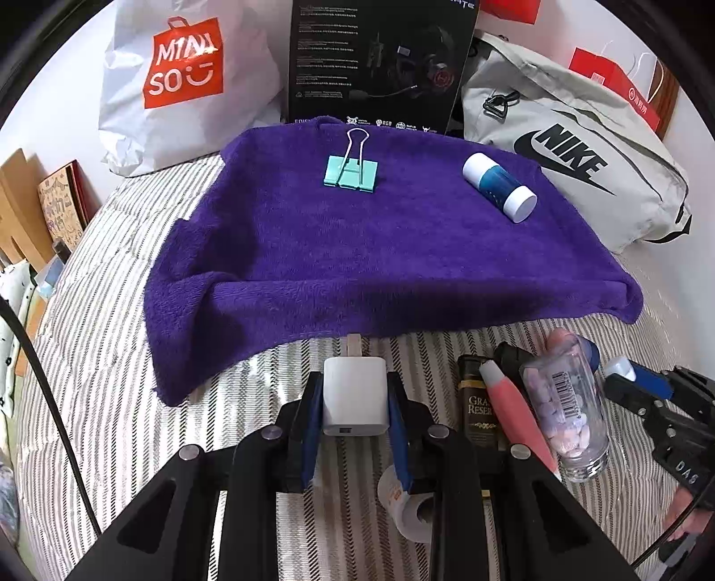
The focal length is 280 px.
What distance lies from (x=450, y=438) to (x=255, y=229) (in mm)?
170

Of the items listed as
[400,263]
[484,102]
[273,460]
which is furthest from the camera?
[484,102]

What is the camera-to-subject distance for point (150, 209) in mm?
196

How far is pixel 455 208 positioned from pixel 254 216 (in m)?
0.17

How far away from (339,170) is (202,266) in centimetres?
14.3

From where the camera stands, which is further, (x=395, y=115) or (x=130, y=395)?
(x=395, y=115)

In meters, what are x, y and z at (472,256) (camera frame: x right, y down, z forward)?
(0.087, -0.040, 0.185)

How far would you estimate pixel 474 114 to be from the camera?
0.889ft

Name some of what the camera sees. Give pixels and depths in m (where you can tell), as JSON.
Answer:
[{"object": "bottle", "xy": [499, 187], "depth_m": 0.208}, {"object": "bed", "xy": [115, 402]}, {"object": "charger", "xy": [355, 400], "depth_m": 0.099}, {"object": "box", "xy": [380, 57]}, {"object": "clip", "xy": [350, 172], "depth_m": 0.207}, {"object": "shopping bag", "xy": [178, 80]}]

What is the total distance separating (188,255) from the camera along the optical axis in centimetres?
11.5

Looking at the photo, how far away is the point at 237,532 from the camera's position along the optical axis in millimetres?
40

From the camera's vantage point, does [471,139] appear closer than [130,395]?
No

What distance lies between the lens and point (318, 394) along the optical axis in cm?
10.1

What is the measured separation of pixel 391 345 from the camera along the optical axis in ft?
0.48

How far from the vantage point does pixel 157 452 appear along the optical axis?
0.10m

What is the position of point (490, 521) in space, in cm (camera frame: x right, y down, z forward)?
(6.7, 10.4, 9.2)

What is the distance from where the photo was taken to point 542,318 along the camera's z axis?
16.3 cm
